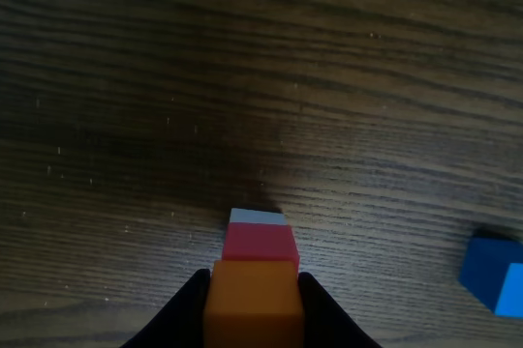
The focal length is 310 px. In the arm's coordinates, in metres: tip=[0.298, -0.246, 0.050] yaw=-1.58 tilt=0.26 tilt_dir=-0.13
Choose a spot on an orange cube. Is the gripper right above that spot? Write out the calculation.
Orange cube: at (254, 308)
Going straight down, the gripper lands at: (251, 290)
Gap right in the image ≈ 0.001 m
Gap up in the image ≈ 0.004 m
Image right, in the arm's axes = (cos(yaw), sin(yaw)) = (cos(-1.58), sin(-1.58)) = (-0.009, -1.000)
Image up, in the arm's axes = (-sin(yaw), cos(yaw)) = (1.000, -0.009)
Move = gap right * image right + gap up * image up = 0.001 * (-0.009, -1.000) + 0.004 * (1.000, -0.009) = (0.004, -0.001) m
Target = tip + move = (0.298, -0.246) + (0.004, -0.001) = (0.302, -0.247) m
Length of the move = sqrt(0.004^2 + (-0.001)^2) = 0.004 m
Lined up (within 0.02 m)? 0.004 < 0.02, so yes
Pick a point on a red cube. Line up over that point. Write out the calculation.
Red cube: at (261, 241)
Going straight down, the gripper lands at: (251, 290)
Gap right in the image ≈ 0.004 m
Gap up in the image ≈ 0.008 m
Image right, in the arm's axes = (cos(yaw), sin(yaw)) = (cos(-1.58), sin(-1.58)) = (-0.009, -1.000)
Image up, in the arm's axes = (-sin(yaw), cos(yaw)) = (1.000, -0.009)
Move = gap right * image right + gap up * image up = 0.004 * (-0.009, -1.000) + 0.008 * (1.000, -0.009) = (0.008, -0.004) m
Target = tip + move = (0.298, -0.246) + (0.008, -0.004) = (0.306, -0.250) m
Length of the move = sqrt(0.008^2 + (-0.004)^2) = 0.009 m
Lined up to begin with (within 0.02 m)? 0.009 < 0.02, so yes
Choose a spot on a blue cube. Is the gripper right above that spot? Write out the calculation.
Blue cube: at (514, 278)
Going straight down, the gripper lands at: (251, 290)
Gap right in the image ≈ 0.115 m
Gap up in the image ≈ -0.013 m (measured in the arm's xy plane; from this camera angle, the point appears above the landing spot)
Image right, in the arm's axes = (cos(yaw), sin(yaw)) = (cos(-1.58), sin(-1.58)) = (-0.009, -1.000)
Image up, in the arm's axes = (-sin(yaw), cos(yaw)) = (1.000, -0.009)
Move = gap right * image right + gap up * image up = 0.115 * (-0.009, -1.000) + (-0.013) * (1.000, -0.009) = (-0.014, -0.115) m
Target = tip + move = (0.298, -0.246) + (-0.014, -0.115) = (0.284, -0.361) m
Length of the move = sqrt((-0.014)^2 + (-0.115)^2) = 0.116 m
Lined up (within 0.02 m)? 0.116 >= 0.02, so no
